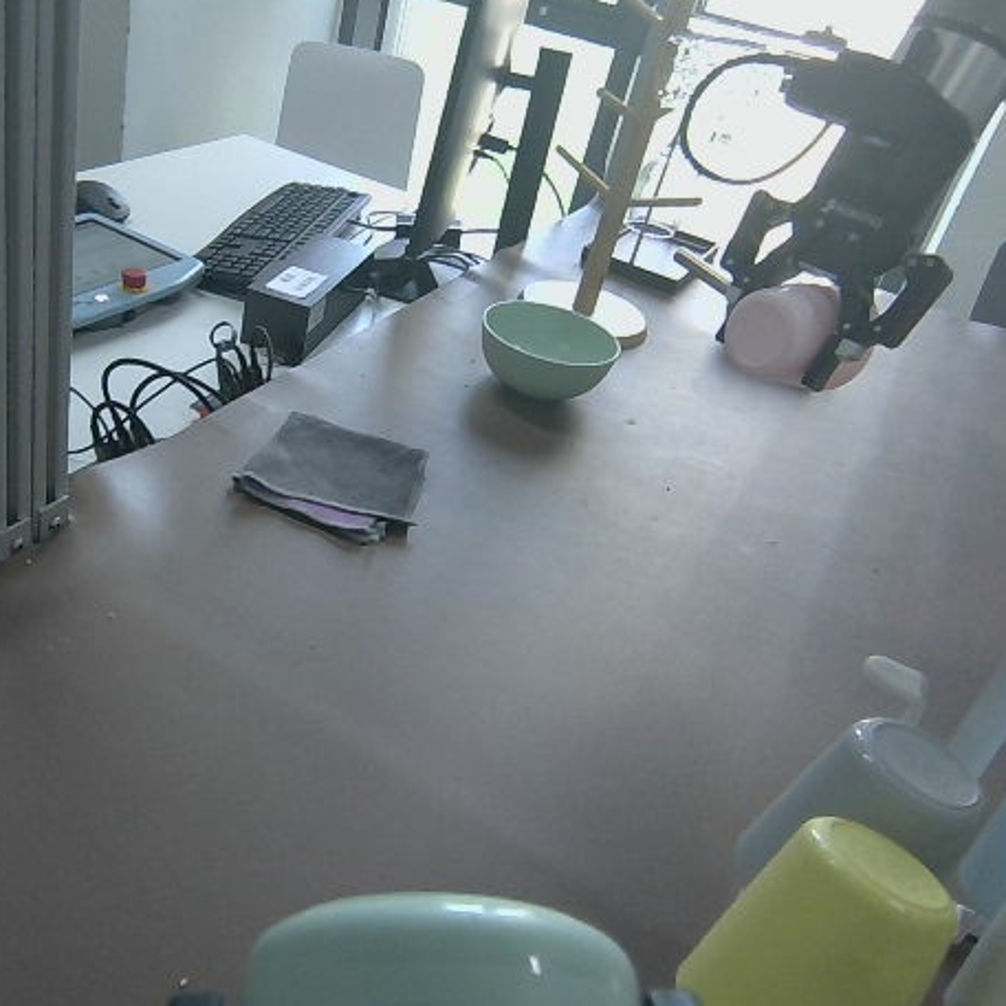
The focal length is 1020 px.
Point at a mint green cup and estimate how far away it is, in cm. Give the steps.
Pixel: (551, 355)
Endpoints: (483, 339), (610, 367)
Span in the image = sqrt((610 - 483)**2 + (367 - 339)**2) = 130 px
True span ~ 11.8 cm
Depth = focal length * true span / span in the image = 1020 * 11.8 / 130 = 92.6 cm
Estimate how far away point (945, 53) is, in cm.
60.7
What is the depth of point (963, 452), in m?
1.041
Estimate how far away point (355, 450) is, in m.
0.824
